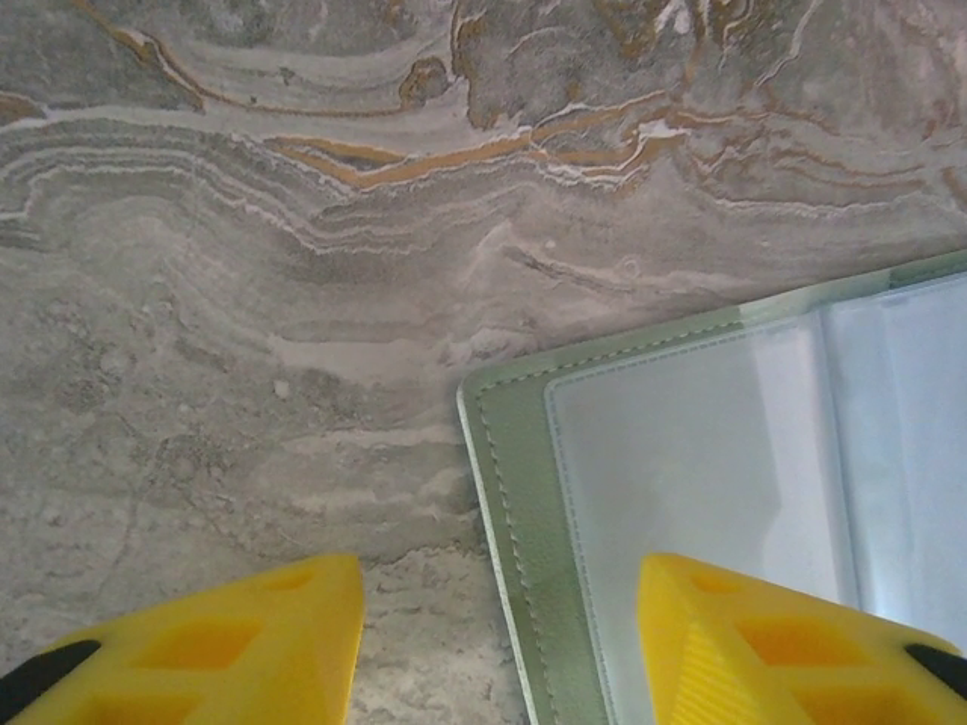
What left/right and up/down correction puts the pale green card holder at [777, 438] dead ahead of the jaws? [inches]

Right by 2.3 inches, then up by 0.1 inches

If the hand keeps moving straight where it points, how far until the fingertips are level with the pale green card holder? [inches]

1.5 inches

